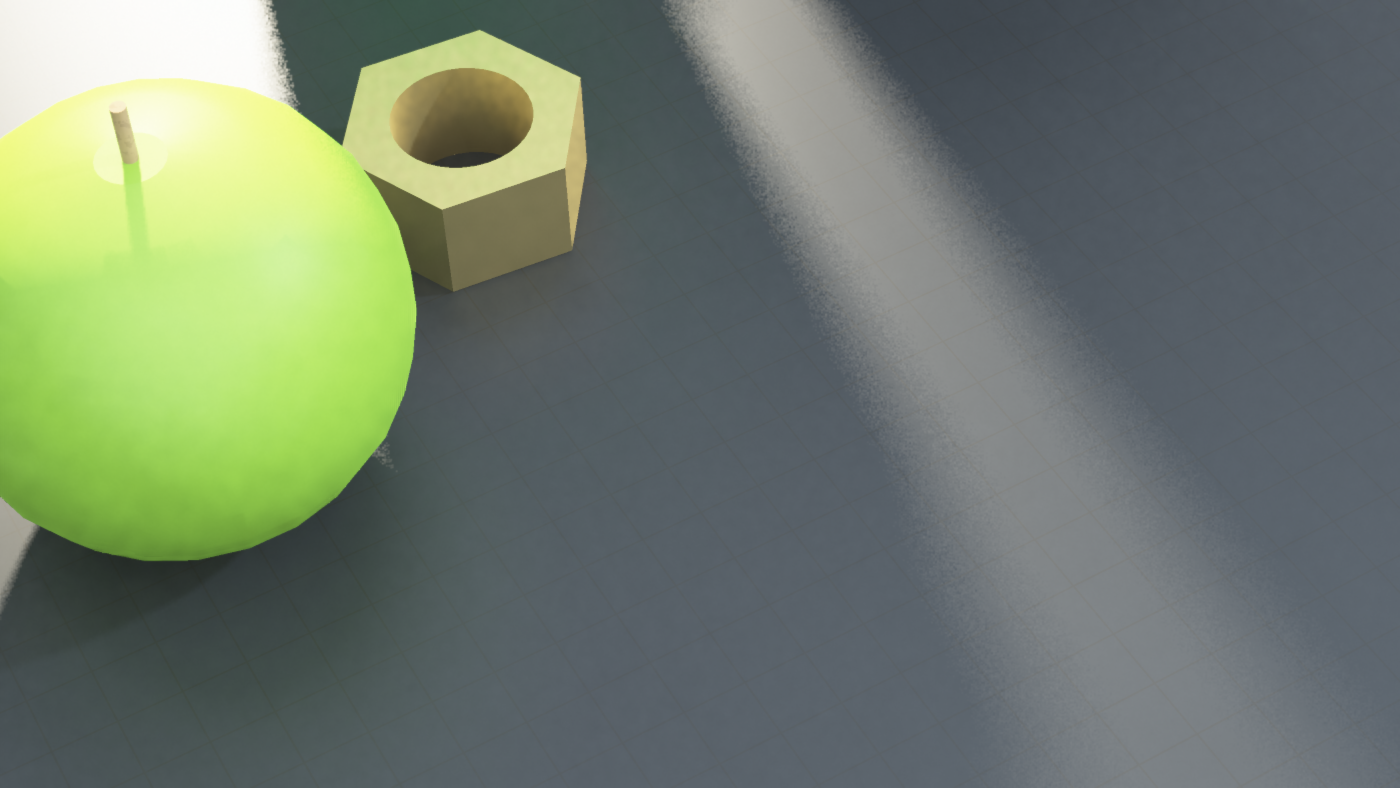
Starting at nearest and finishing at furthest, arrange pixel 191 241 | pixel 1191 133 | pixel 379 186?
pixel 191 241
pixel 379 186
pixel 1191 133

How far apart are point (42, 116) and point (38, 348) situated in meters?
0.042

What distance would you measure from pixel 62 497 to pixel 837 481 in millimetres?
123

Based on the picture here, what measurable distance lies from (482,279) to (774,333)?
0.052 m

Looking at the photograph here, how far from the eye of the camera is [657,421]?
17.57 inches

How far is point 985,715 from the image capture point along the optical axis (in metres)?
0.407

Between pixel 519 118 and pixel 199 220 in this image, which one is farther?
pixel 519 118

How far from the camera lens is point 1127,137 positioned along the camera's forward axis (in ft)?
1.598

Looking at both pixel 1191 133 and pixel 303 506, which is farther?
pixel 1191 133

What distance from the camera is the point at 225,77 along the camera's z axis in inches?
19.79

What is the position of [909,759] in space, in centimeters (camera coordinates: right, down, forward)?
(3.1, 5.4, 40.3)

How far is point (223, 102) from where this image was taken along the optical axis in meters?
0.404

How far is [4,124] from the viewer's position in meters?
0.496

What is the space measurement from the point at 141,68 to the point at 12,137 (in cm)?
10.4

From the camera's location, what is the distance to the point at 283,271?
388mm

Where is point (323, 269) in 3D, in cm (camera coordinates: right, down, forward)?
(-5.4, -1.8, 39.2)

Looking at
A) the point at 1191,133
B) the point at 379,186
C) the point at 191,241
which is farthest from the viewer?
the point at 1191,133

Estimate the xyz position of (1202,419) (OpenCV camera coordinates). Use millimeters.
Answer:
(82, 4, 444)

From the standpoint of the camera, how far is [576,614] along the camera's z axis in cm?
42.1

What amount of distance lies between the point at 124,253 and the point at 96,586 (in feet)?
0.225

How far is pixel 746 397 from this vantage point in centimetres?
44.9

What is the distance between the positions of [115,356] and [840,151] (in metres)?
0.155

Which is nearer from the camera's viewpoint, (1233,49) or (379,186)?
(379,186)
